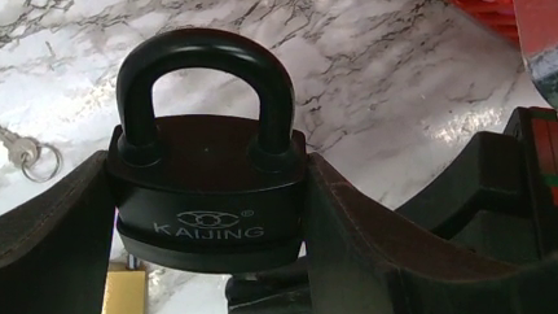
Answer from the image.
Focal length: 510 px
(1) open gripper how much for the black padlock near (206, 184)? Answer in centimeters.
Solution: About 5.3 cm.
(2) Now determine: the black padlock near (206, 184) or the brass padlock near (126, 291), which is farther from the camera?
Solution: The brass padlock.
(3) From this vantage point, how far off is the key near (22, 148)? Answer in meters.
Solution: About 0.310 m.
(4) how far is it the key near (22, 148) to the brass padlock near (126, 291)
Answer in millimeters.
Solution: About 107 mm.
